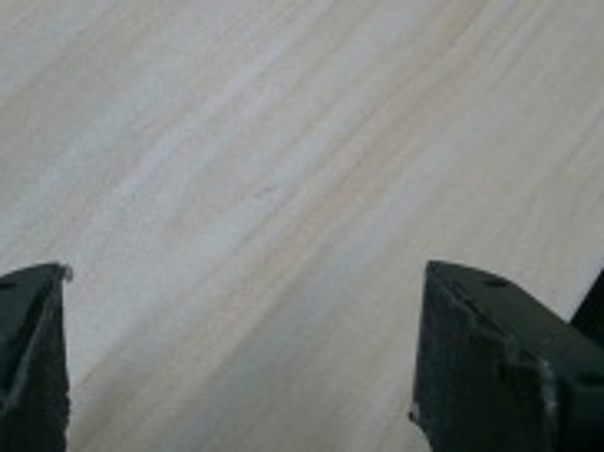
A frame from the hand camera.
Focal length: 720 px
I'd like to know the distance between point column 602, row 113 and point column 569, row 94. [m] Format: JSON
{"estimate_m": 0.008}
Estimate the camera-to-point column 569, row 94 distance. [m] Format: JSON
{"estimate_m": 0.162}
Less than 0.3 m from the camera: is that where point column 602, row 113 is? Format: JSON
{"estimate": true}
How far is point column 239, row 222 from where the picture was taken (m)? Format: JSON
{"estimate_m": 0.135}
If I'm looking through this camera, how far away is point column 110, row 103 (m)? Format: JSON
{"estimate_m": 0.141}
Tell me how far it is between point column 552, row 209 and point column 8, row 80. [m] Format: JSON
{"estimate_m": 0.111}
